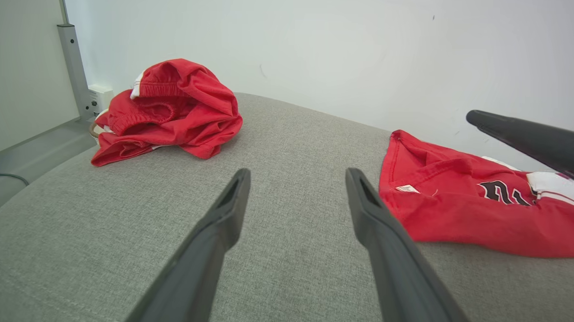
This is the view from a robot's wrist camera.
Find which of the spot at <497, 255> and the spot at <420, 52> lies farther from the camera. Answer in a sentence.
Between the spot at <497, 255> and the spot at <420, 52>, the one lying at greater depth is the spot at <420, 52>.
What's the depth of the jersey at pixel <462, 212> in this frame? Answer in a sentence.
The picture puts the jersey at pixel <462, 212> at a depth of 24.7 centimeters.
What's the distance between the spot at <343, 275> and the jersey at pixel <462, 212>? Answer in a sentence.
Between the spot at <343, 275> and the jersey at pixel <462, 212>, the distance is 14.9 centimeters.
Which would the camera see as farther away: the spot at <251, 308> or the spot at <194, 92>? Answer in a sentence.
Of the two, the spot at <251, 308> and the spot at <194, 92>, the farther is the spot at <194, 92>.
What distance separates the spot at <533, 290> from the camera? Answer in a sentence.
Seen from the camera, the spot at <533, 290> lies at a depth of 21.4 centimeters.
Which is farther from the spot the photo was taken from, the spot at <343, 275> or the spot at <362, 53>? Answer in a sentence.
Between the spot at <343, 275> and the spot at <362, 53>, the object deeper in the scene is the spot at <362, 53>.
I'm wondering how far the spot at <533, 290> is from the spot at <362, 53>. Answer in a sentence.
Taking depth into account, the spot at <362, 53> and the spot at <533, 290> are 54.3 centimeters apart.
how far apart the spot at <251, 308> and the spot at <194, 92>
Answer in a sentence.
Going straight from the spot at <251, 308> to the spot at <194, 92> covers 22.7 centimeters.
